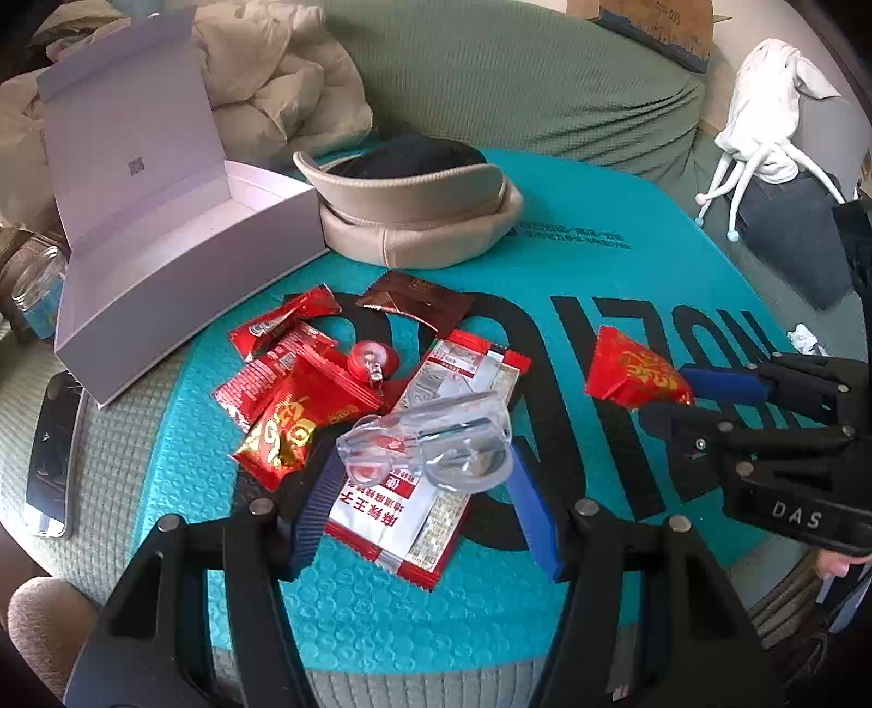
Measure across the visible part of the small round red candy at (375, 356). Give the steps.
Actual size ≈ 2.3 cm
Opposite edges: (355, 377), (388, 344)
Size in pixels = √((388 - 355)² + (377 - 344)²) = 47 px
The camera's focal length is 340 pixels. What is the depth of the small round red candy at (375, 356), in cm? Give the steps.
Depth = focal length · actual size / size in pixels = 340 · 2.3 / 47 = 16.6 cm
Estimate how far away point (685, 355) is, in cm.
21.4
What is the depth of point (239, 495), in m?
0.13
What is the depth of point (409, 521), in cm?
12.9
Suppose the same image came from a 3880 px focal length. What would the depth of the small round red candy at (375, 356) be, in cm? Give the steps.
Depth = focal length · actual size / size in pixels = 3880 · 2.3 / 47 = 189.9 cm
